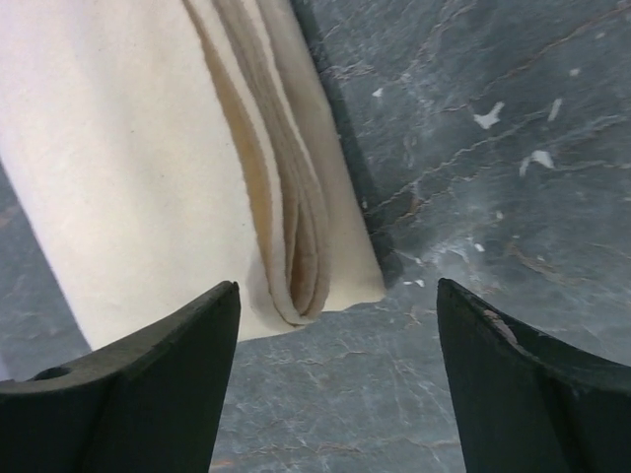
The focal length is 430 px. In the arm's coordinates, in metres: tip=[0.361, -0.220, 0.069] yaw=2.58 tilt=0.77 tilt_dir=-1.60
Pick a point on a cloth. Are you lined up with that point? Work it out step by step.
Cloth: pixel (151, 101)
Going straight down, the gripper lands at: (387, 254)
Offset right in the picture ≈ -0.085 m
Offset up in the picture ≈ 0.068 m
Picture right, in the arm's axes = (cos(yaw), sin(yaw)) = (cos(2.58), sin(2.58)) = (-0.846, 0.533)
Picture up, in the arm's axes = (-sin(yaw), cos(yaw)) = (-0.533, -0.846)
Move = offset right × picture right + offset up × picture up = -0.085 × (-0.846, 0.533) + 0.068 × (-0.533, -0.846) = (0.036, -0.103) m
Target = tip + move = (0.361, -0.220) + (0.036, -0.103) = (0.397, -0.323) m
Length of the move = √(0.036² + (-0.103)²) = 0.109 m
Lined up (within 0.02 m)? 0.109 ≥ 0.02, so no
